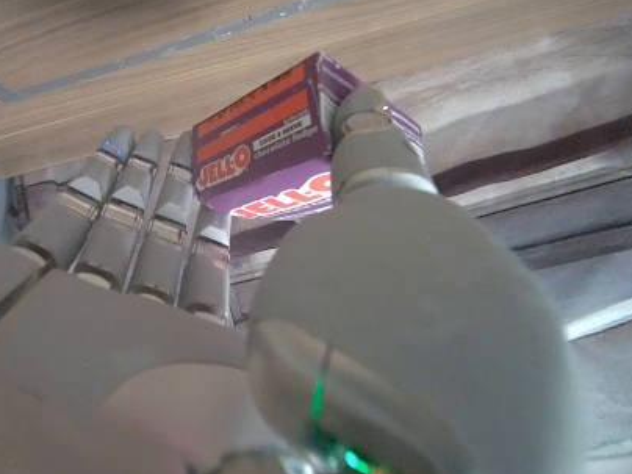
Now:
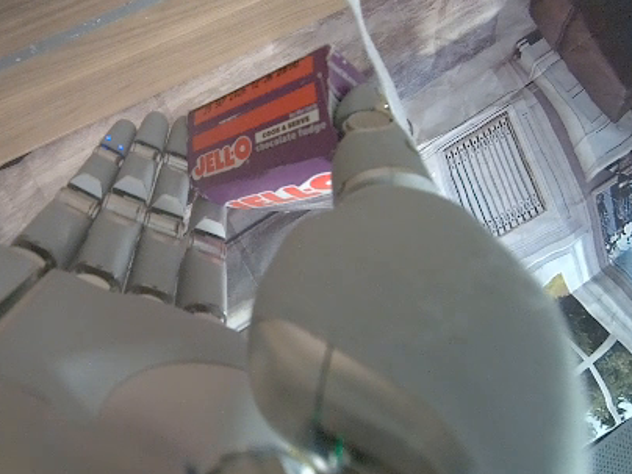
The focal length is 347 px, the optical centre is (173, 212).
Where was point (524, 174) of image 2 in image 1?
out of view
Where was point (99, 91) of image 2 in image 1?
hidden
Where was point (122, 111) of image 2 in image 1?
hidden
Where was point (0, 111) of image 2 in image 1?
[229, 72]
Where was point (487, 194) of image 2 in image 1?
out of view
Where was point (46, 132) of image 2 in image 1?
hidden
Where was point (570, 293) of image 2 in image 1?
out of view
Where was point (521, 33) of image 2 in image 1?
out of view
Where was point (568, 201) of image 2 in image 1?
out of view
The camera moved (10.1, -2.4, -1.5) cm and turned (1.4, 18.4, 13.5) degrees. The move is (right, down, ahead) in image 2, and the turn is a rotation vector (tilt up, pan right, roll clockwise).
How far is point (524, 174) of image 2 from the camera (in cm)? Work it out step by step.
Match in image 1: out of view, so can't triangulate
Depth by eye ≈ 63.2 cm
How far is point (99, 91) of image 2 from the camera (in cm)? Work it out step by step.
Match in image 1: hidden, so can't triangulate
Depth by eye ≈ 46.8 cm
